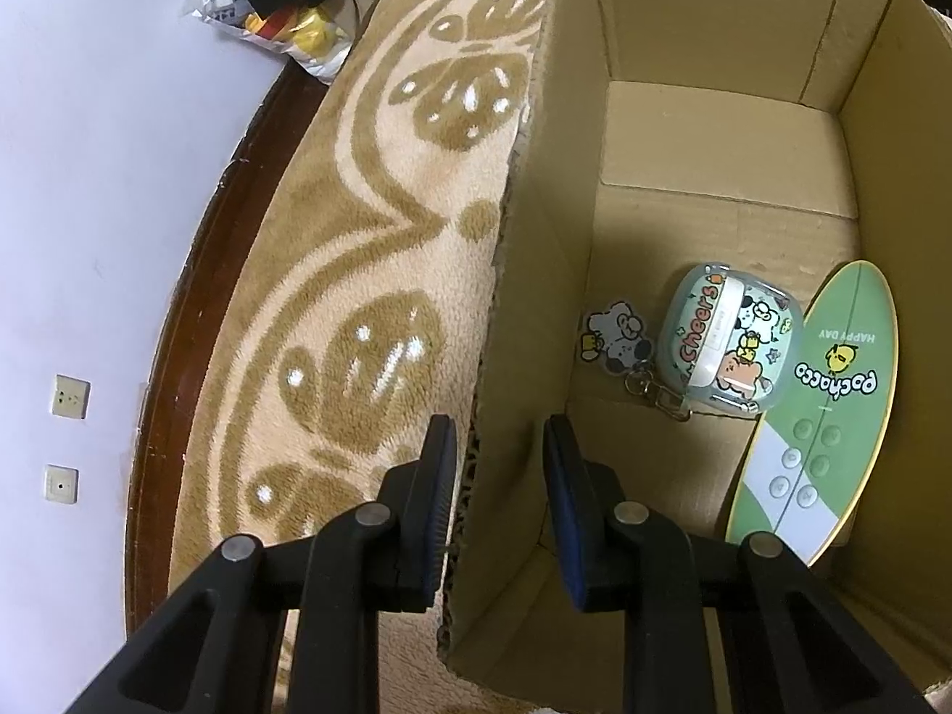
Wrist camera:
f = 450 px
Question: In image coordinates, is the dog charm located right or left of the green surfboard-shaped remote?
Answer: Left

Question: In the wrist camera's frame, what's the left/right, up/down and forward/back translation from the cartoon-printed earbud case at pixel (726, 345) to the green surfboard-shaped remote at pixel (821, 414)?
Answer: 0.038 meters right / 0.026 meters down / 0.014 meters back

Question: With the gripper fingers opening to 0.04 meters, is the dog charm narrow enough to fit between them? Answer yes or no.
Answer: Yes

